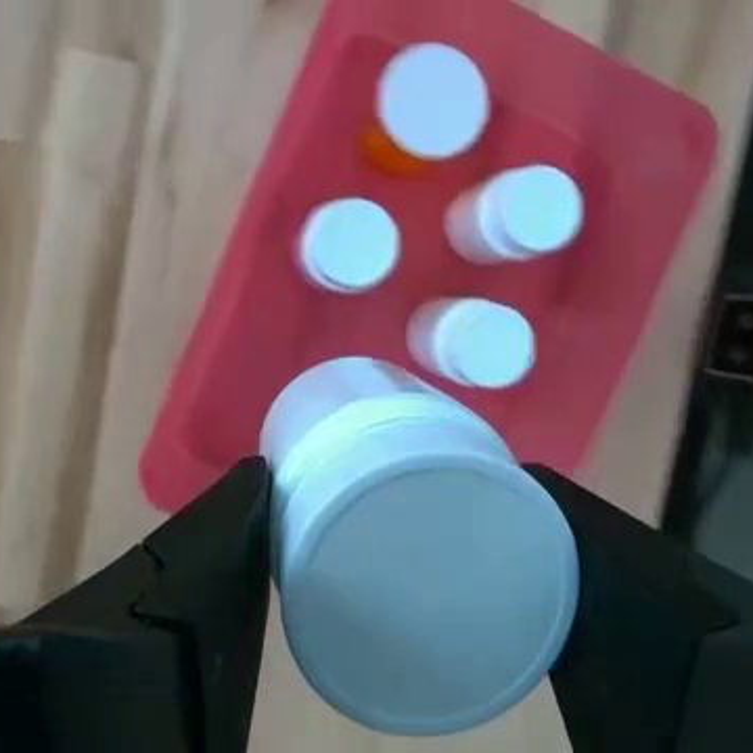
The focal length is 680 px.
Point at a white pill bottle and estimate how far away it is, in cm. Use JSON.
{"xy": [423, 586], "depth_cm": 7.8}
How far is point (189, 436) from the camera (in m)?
0.35
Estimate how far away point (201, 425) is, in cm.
34.9
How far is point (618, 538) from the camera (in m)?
0.08
